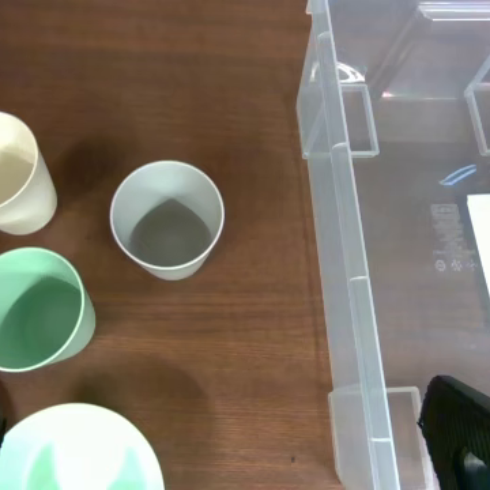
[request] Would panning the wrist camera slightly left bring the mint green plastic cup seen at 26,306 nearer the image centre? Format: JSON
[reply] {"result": "yes"}
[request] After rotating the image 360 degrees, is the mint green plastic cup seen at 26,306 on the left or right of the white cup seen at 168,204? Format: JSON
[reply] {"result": "left"}
